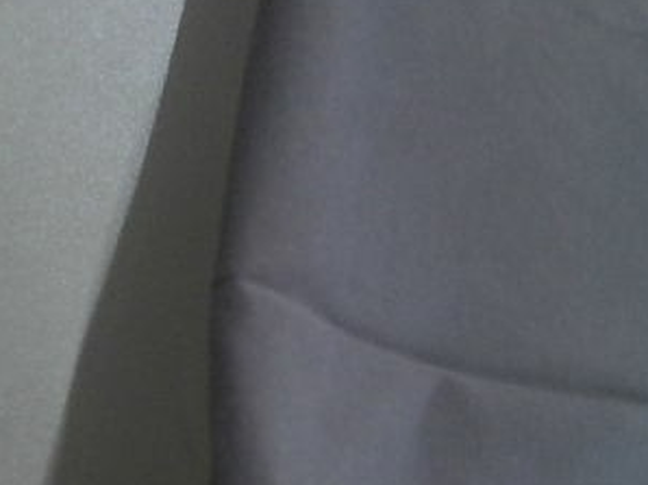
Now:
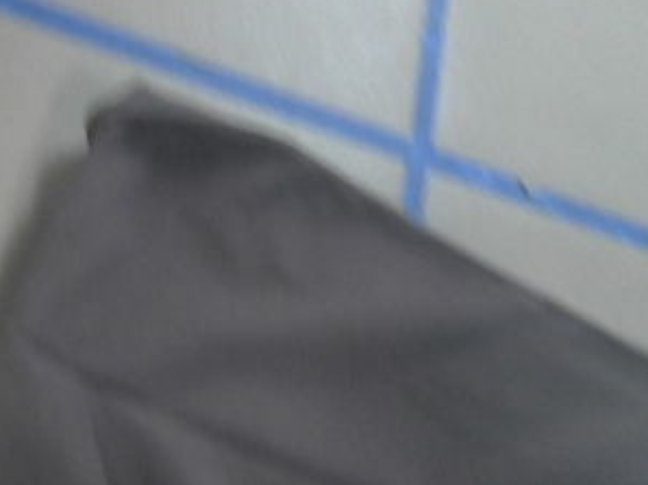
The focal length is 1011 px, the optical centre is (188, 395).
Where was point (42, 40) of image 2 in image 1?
out of view
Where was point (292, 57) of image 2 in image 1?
out of view
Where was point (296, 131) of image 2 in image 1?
out of view
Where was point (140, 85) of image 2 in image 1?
out of view
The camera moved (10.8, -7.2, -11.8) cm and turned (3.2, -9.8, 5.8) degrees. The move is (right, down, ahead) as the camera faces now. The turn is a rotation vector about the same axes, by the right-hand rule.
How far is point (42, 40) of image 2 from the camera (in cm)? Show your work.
In image 1: out of view, so can't triangulate
Depth by eye ~ 35.4 cm
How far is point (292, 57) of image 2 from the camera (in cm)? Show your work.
In image 1: out of view, so can't triangulate
Depth by eye ~ 38.6 cm
